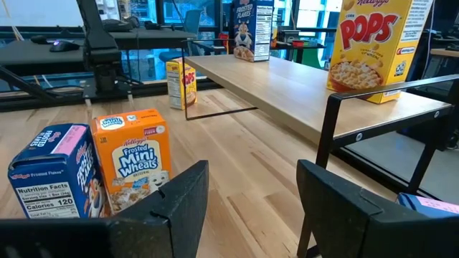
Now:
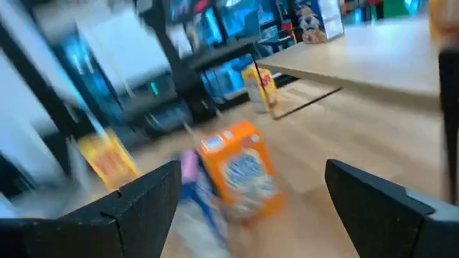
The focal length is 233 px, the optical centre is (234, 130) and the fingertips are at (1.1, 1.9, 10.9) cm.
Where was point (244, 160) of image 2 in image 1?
[141, 149]
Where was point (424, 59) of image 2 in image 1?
[320, 103]
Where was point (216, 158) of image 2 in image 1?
[110, 139]
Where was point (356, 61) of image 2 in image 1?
[271, 87]
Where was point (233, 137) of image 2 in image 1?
[137, 122]
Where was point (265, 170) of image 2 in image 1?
[162, 165]
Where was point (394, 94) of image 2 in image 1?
[293, 122]
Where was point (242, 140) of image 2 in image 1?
[146, 128]
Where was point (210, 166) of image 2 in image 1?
[100, 146]
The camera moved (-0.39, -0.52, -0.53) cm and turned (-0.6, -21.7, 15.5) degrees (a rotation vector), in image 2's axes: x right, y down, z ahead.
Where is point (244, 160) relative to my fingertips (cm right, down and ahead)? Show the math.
Same point in image 1: (141, 149)
Lens distortion: small
With the camera's turn undone = (141, 149) rotated by (0.6, 21.7, -15.5) degrees = (240, 156)
Parallax in x = 240 - 244 = -4 px, too small to triangulate
Depth ≈ 28.3 cm
Right of the camera ≈ 1.2 cm
Down from the camera ≈ 3.8 cm
From the fingertips = (right, down, depth) - fingertips = (1.2, 3.8, 28.3) - (1.1, 1.9, 10.9) = (0.1, 1.9, 17.4) cm
Between the fingers? no
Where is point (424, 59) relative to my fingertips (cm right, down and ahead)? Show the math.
Same point in image 1: (320, 103)
Lens distortion: small
With the camera's turn undone = (320, 103) rotated by (0.6, 21.7, -15.5) degrees = (427, 52)
Parallax in y = 52 - 59 = -7 px, too small to triangulate
Depth ≈ 21.0 cm
Right of the camera ≈ 17.4 cm
Down from the camera ≈ -6.5 cm
From the fingertips = (right, down, depth) - fingertips = (17.4, -6.5, 21.0) - (1.1, 1.9, 10.9) = (16.3, -8.4, 10.1) cm
Between the fingers? no
